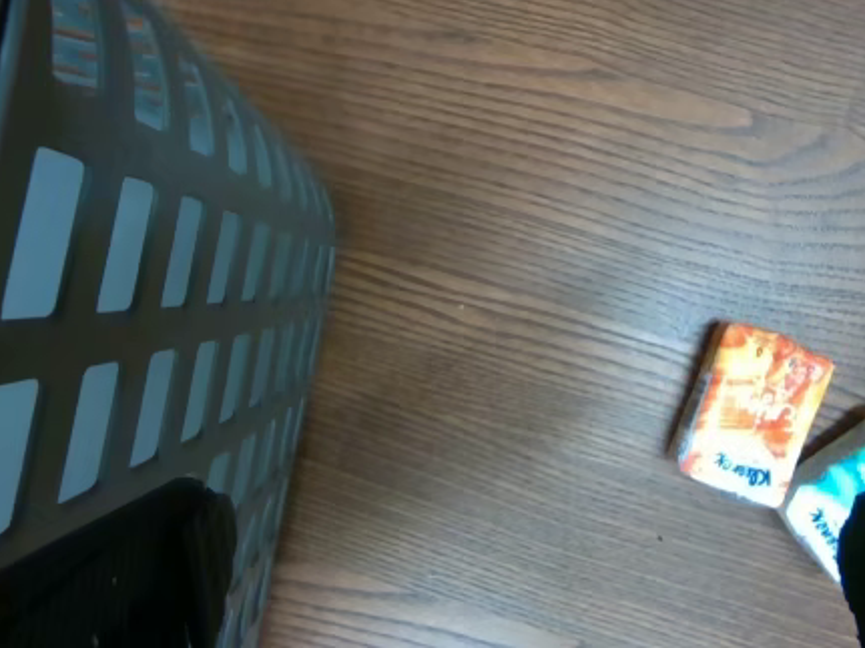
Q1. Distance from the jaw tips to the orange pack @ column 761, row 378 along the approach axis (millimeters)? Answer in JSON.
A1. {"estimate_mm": 186}

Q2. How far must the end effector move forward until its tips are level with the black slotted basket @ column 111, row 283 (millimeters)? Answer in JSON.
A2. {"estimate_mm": 40}

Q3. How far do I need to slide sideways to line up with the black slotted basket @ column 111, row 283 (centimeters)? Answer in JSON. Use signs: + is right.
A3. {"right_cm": -7.9}

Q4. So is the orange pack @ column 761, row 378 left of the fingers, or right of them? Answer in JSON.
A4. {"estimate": "right"}

